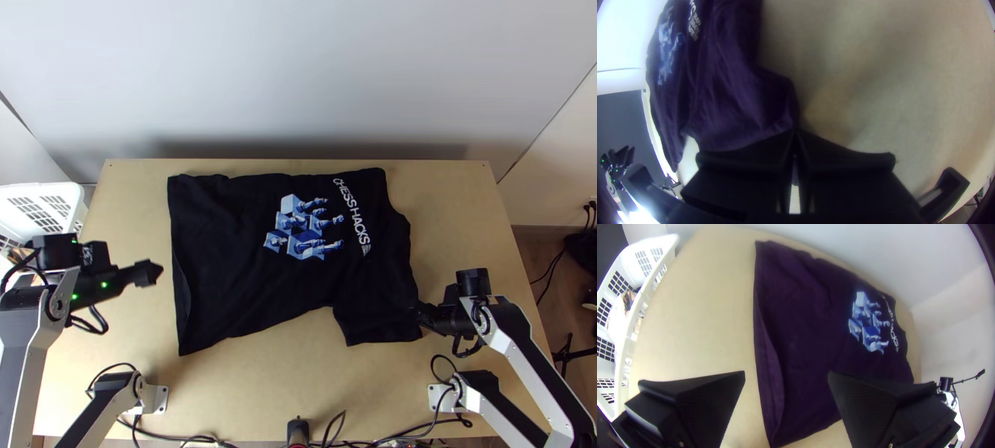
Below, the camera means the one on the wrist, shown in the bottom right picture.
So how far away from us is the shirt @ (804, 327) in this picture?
323 millimeters
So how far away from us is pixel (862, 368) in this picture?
351 millimeters
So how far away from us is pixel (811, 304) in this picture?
333 millimeters
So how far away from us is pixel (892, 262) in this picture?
559 millimeters
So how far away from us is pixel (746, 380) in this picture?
256 millimeters
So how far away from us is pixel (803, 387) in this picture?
283 millimeters
